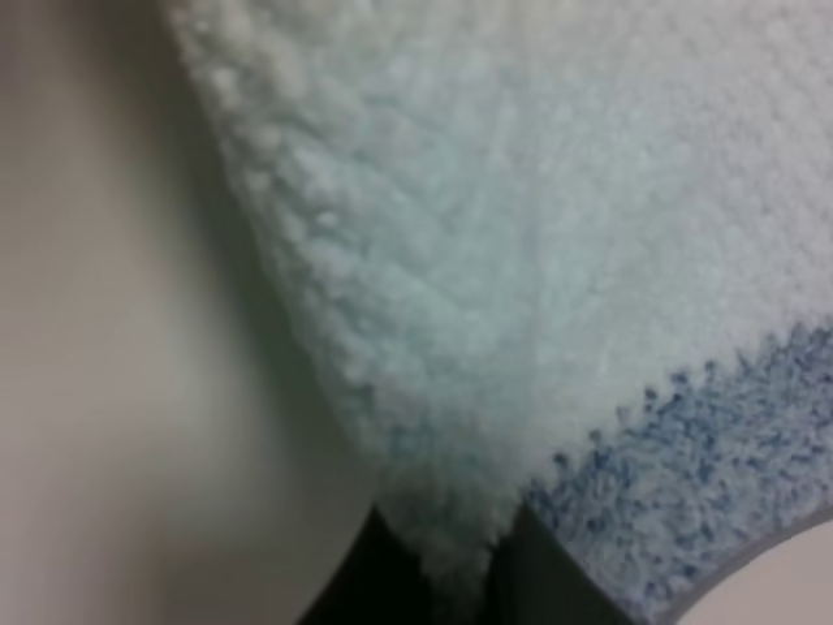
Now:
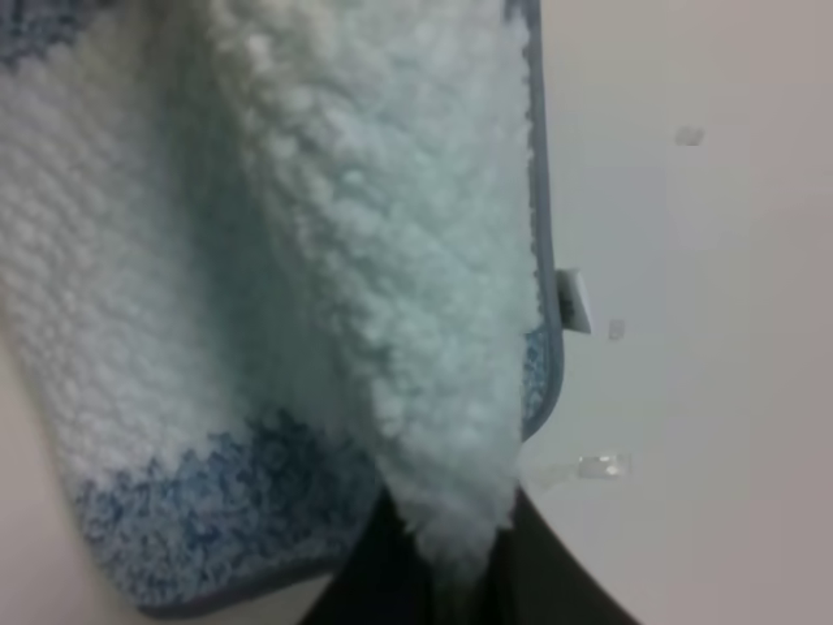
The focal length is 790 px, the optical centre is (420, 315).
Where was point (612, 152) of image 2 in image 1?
out of view
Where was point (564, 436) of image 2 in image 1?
out of view
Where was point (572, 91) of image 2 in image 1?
out of view
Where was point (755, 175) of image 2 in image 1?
out of view
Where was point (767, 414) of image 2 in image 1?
out of view
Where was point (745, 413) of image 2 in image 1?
out of view
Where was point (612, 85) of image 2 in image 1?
out of view
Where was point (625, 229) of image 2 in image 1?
out of view
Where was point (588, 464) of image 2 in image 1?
out of view
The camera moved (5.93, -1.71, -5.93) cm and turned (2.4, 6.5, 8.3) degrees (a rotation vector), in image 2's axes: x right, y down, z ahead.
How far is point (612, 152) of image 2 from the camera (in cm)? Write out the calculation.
Match in image 1: out of view, so can't triangulate
Depth by eye: about 25.5 cm
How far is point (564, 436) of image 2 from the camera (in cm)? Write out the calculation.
Match in image 1: out of view, so can't triangulate
Depth by eye: about 27.5 cm
